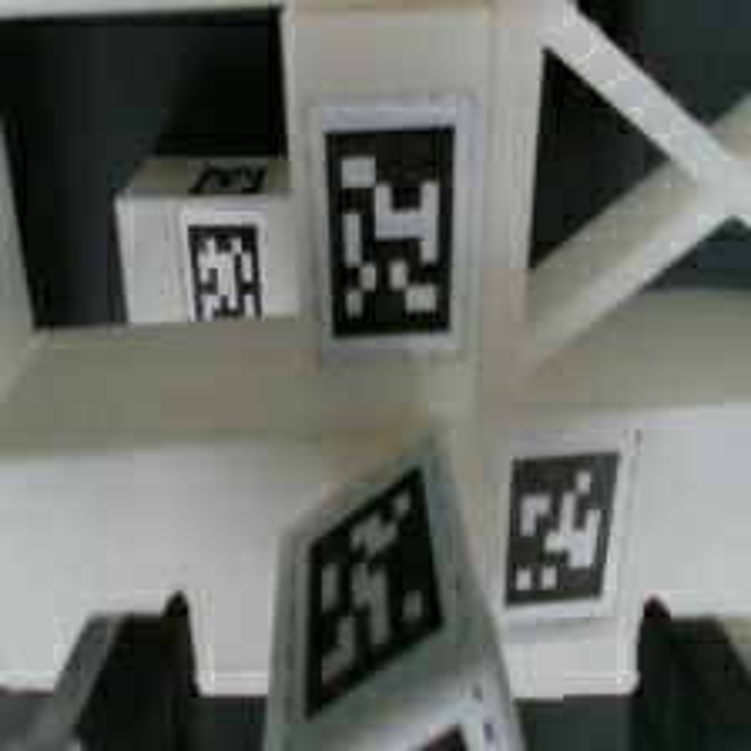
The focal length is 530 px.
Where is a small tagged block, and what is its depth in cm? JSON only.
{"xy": [383, 638], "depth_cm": 7.2}
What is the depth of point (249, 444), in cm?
9.5
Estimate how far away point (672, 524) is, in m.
0.10
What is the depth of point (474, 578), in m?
0.07
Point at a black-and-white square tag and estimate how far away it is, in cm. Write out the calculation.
Location: (390, 189)
Edges: (317, 231), (468, 225)
Apparent span = √((468 − 317)² + (231 − 225)²) = 151 px
Actual span ≈ 2.5 cm
Distance from the camera = focal length × actual span / apparent span = 530 × 2.5 / 151 = 8.8 cm
